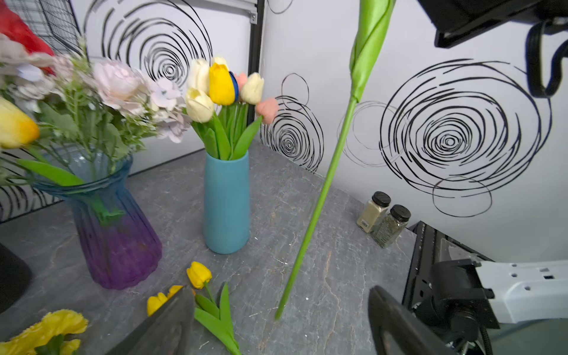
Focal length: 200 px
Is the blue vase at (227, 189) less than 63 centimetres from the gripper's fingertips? Yes
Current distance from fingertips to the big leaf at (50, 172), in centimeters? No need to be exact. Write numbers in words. Twenty-eight centimetres
